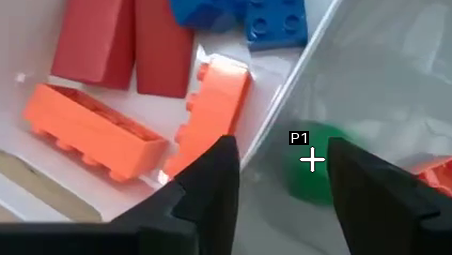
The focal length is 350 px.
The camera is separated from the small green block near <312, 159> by 6.9 inches.
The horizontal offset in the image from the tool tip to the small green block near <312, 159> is 0.7 inches to the right.
